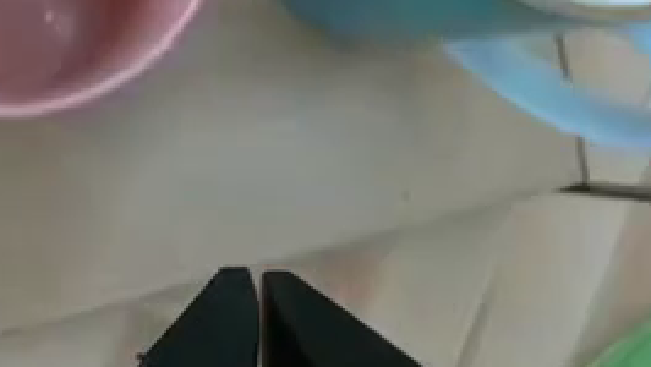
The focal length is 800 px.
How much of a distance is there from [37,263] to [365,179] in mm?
109

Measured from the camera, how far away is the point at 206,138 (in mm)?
249

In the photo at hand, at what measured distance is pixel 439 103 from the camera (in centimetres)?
27.5

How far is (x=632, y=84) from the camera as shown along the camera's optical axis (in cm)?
35.2

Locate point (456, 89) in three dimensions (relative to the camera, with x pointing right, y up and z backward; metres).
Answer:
(0.042, 0.032, -0.277)

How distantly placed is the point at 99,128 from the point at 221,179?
4.2 centimetres

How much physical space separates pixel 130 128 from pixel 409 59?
9.5 centimetres

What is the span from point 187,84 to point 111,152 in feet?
0.106

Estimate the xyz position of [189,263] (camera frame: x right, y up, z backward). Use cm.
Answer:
(-4.4, -2.5, -24.9)

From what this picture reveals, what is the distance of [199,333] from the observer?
0.082 meters

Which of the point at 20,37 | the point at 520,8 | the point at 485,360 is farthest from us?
the point at 485,360

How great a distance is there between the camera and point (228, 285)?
3.85 inches

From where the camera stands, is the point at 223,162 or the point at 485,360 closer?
the point at 223,162

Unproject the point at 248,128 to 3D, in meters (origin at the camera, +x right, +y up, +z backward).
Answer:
(-0.025, 0.018, -0.253)

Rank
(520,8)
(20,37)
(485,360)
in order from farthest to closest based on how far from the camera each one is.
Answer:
(485,360) → (20,37) → (520,8)

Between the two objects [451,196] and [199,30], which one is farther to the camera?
[451,196]

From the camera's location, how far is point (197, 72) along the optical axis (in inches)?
9.71

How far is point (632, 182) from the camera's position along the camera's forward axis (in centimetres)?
35.5

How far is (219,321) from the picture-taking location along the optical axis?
86 mm

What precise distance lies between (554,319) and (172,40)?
0.838 ft

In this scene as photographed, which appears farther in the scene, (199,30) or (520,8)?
(199,30)

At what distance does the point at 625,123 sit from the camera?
0.217 meters
